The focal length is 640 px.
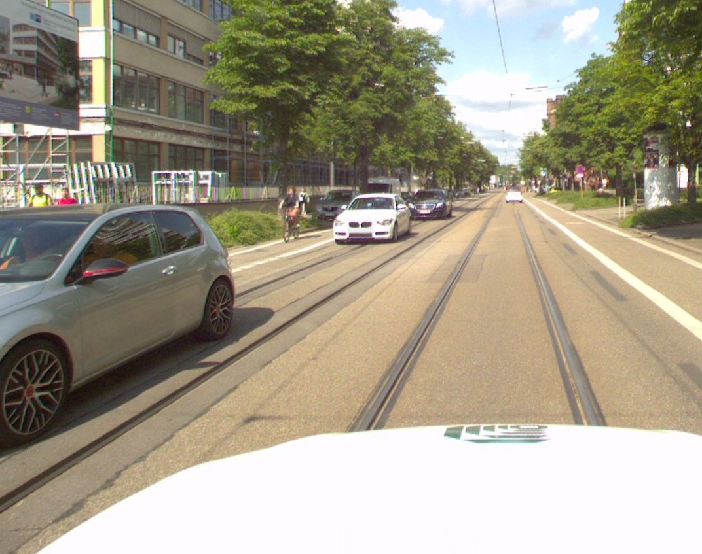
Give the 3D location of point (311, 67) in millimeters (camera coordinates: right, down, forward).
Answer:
(-1503, -8436, 25959)

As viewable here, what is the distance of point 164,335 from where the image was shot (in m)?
6.09

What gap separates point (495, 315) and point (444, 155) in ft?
232

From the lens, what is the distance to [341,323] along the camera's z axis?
750 cm

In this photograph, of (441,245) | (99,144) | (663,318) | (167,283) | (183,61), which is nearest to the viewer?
(167,283)

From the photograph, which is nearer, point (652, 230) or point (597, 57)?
point (652, 230)

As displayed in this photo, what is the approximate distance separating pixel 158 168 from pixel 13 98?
24.5 m

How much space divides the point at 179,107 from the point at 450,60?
20.2m

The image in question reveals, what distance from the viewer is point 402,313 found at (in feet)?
25.9

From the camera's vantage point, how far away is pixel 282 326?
773 centimetres

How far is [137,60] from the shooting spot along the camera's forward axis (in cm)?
3989

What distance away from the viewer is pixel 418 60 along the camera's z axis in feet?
118

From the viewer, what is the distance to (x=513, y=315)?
7524 mm

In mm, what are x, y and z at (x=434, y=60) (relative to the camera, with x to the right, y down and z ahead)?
(4962, -12550, 36116)

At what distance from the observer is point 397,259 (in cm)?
1396

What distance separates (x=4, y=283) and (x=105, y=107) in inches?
1398

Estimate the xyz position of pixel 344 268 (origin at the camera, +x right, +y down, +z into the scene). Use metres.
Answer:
(-0.02, -0.19, 12.73)

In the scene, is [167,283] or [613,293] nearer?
[167,283]

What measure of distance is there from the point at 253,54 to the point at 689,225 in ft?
55.7

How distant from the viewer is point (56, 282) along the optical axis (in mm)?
4943

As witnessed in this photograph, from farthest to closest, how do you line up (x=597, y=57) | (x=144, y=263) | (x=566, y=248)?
(x=597, y=57) → (x=566, y=248) → (x=144, y=263)

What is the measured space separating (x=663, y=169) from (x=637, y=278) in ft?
66.2
